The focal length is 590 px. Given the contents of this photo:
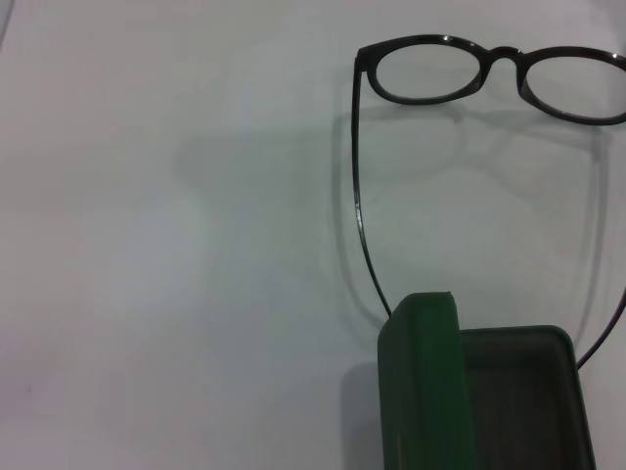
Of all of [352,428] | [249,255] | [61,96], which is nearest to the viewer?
[352,428]

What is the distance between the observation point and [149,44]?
389 millimetres

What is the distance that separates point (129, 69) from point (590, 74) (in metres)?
0.275

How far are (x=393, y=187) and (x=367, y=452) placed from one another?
5.39 inches

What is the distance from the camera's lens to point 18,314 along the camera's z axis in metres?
0.333

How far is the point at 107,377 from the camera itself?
0.312 m

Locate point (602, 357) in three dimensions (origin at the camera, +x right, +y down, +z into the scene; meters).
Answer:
(0.135, 0.055, 0.276)

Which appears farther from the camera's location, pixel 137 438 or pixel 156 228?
pixel 156 228

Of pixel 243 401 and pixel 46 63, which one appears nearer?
pixel 243 401

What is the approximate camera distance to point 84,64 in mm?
391

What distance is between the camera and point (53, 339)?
32.4 centimetres

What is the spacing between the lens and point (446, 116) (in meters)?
0.335

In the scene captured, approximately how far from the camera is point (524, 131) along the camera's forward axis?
0.324m

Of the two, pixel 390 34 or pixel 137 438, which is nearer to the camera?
pixel 137 438

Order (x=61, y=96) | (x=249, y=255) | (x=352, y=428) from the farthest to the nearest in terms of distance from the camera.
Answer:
(x=61, y=96)
(x=249, y=255)
(x=352, y=428)

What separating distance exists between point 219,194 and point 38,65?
16.4 cm

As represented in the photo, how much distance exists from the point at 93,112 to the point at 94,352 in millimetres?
152

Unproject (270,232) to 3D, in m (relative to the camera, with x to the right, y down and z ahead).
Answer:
(-0.020, -0.003, 0.327)

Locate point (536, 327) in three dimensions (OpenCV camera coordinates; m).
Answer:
(0.104, 0.041, 0.272)

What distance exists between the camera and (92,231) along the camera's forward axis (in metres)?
0.345

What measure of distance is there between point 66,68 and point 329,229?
0.212 metres

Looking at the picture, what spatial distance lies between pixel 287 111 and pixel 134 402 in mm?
183

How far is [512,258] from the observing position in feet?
0.982
